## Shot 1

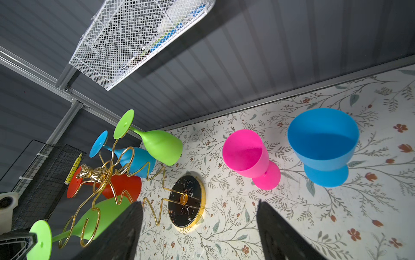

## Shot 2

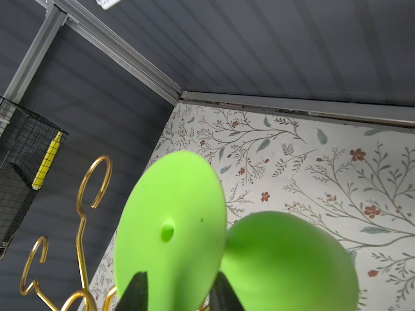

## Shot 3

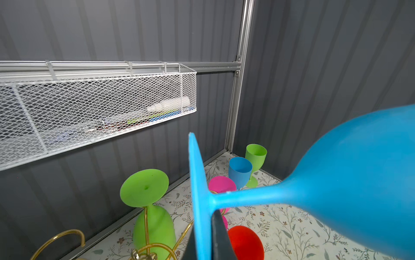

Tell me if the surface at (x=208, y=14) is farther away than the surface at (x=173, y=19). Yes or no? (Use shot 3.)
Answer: Yes.
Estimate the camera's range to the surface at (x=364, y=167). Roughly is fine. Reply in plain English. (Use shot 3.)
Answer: In camera coordinates, the surface at (x=364, y=167) has a depth of 73 millimetres.
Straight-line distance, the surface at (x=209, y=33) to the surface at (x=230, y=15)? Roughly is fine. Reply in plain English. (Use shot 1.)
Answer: distance from the surface at (x=209, y=33) to the surface at (x=230, y=15) is roughly 65 millimetres
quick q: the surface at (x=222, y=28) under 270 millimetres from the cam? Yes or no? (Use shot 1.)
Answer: No.
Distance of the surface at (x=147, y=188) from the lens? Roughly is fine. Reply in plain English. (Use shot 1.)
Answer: The surface at (x=147, y=188) sits 678 millimetres from the camera.
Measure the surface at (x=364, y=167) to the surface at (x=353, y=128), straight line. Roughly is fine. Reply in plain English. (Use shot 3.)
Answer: The surface at (x=364, y=167) and the surface at (x=353, y=128) sit about 26 millimetres from each other.
